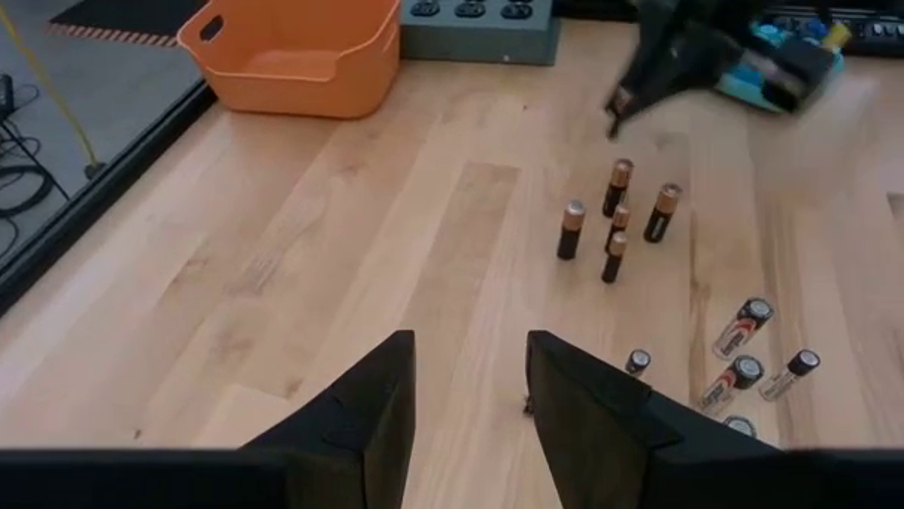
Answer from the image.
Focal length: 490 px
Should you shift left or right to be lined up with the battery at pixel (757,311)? Right
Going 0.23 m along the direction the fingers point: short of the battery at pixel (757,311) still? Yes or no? No
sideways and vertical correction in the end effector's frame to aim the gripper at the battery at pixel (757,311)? 0.169 m to the right, 0.054 m down
